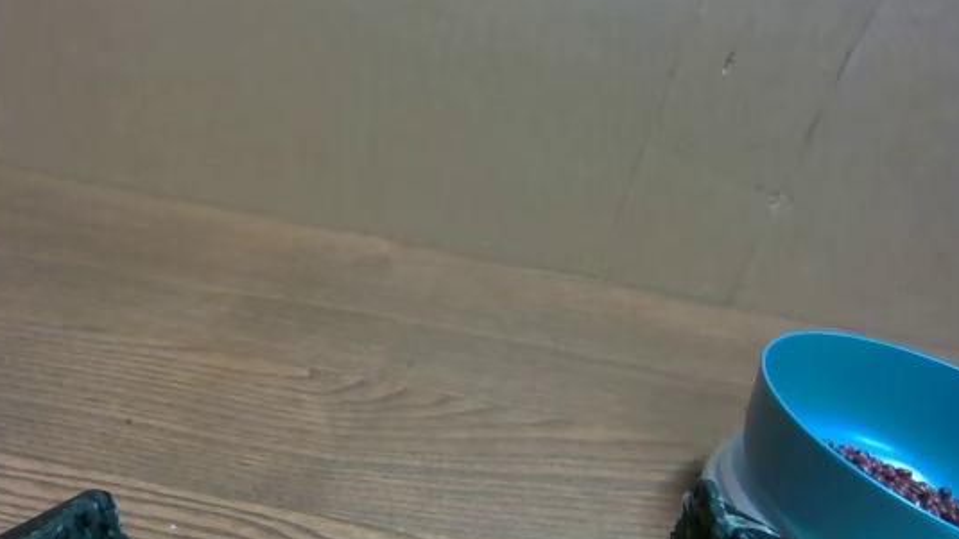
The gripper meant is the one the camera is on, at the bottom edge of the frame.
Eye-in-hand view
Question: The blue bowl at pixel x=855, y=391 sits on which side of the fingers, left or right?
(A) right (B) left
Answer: A

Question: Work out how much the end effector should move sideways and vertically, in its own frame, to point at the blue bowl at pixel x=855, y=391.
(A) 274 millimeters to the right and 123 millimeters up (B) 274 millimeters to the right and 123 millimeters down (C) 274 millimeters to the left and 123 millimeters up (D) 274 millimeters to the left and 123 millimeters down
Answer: B

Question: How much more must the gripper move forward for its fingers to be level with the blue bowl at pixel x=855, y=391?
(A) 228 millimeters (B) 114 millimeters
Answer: A

